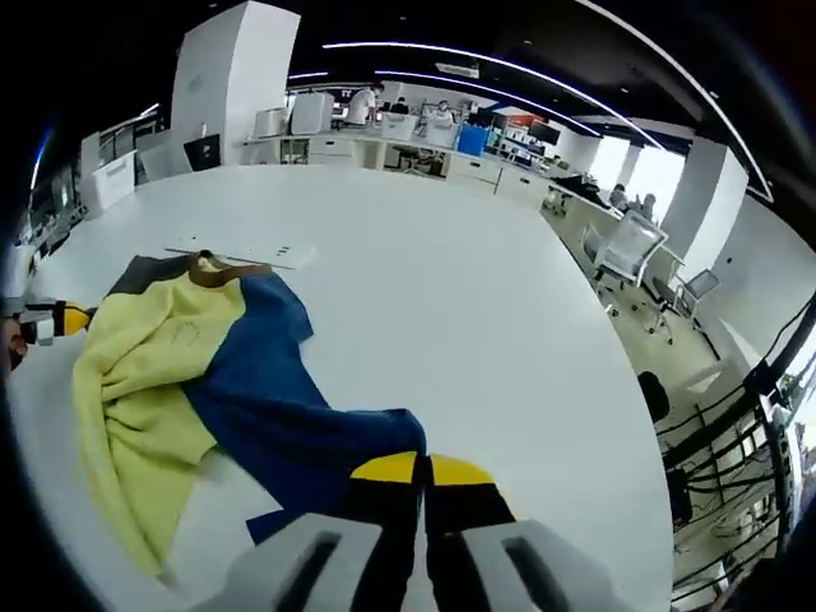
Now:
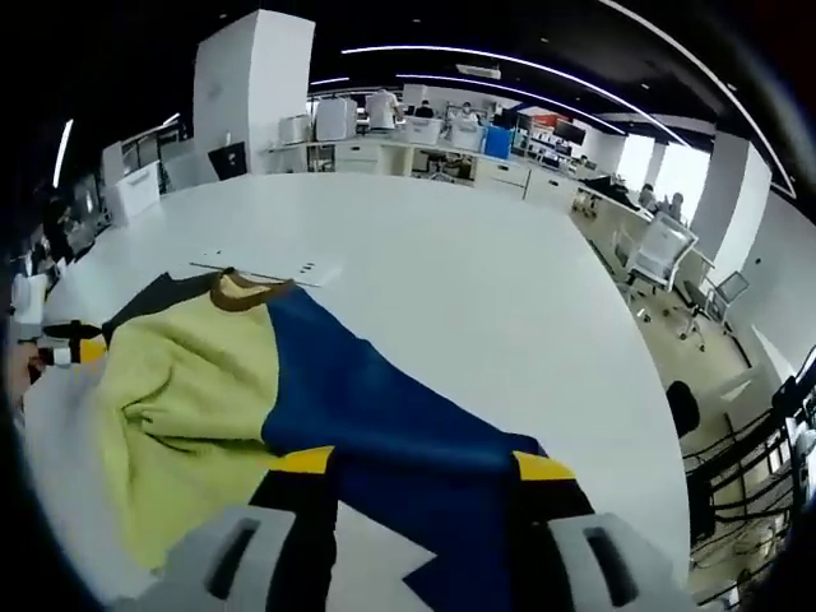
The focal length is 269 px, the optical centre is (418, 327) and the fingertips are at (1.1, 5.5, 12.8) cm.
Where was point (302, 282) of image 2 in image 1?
[277, 265]
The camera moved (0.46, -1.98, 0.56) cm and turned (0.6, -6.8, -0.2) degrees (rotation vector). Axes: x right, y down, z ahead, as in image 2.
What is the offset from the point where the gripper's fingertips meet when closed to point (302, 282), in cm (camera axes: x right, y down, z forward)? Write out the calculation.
Match in image 1: (277, 265)
Lens distortion: too large to triangulate
Depth: about 30.8 cm
Right of the camera: about -14.4 cm
Down from the camera: about -5.6 cm
From the fingertips = (right, down, depth) - fingertips = (-14.4, -5.6, 30.8) - (1.1, 5.5, 12.8) = (-15.5, -11.1, 18.0) cm
Would the fingertips close on that exact spot? no
